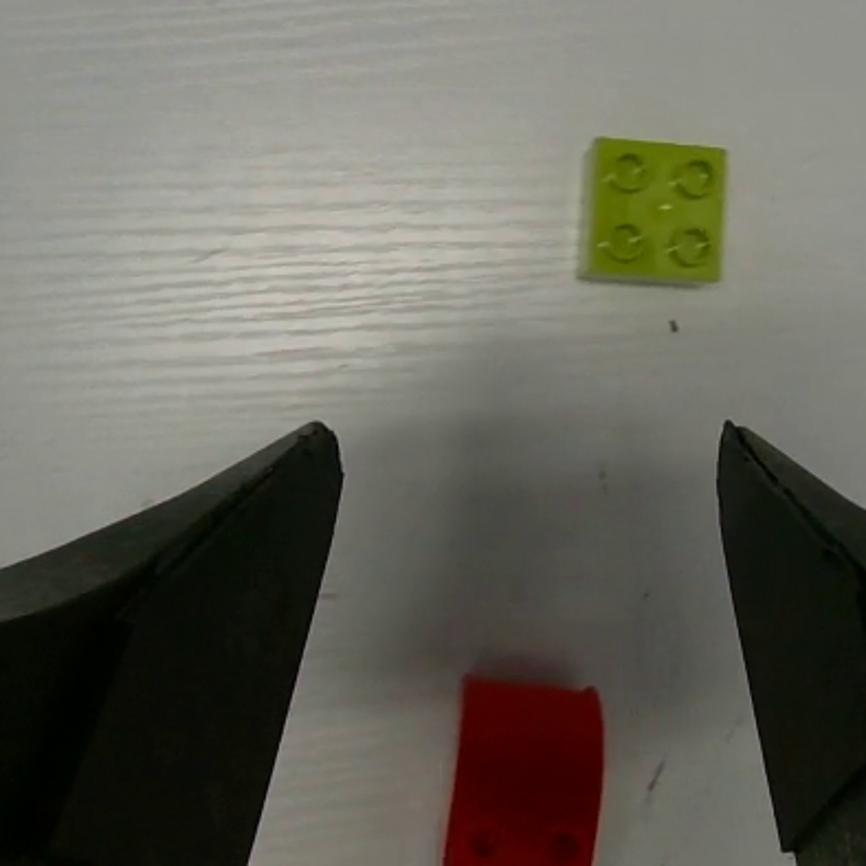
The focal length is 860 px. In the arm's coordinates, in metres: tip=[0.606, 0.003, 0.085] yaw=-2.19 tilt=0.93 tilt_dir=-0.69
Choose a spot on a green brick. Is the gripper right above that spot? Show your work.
Green brick: at (653, 229)
Where the gripper would land: (511, 427)
Offset right in the picture ≈ 0.032 m
Offset up in the picture ≈ 0.047 m
Picture right, in the arm's axes = (cos(yaw), sin(yaw)) = (cos(-2.19), sin(-2.19)) = (-0.580, -0.814)
Picture up, in the arm's axes = (-sin(yaw), cos(yaw)) = (0.814, -0.580)
Move = offset right · picture right + offset up · picture up = 0.032 · (-0.580, -0.814) + 0.047 · (0.814, -0.580) = (0.020, -0.053) m
Goal = tip + move = (0.606, 0.003) + (0.020, -0.053) = (0.626, -0.050) m
Distance to move = √(0.020² + (-0.053)²) = 0.057 m
Lined up (within 0.02 m)? 0.057 ≥ 0.02, so no
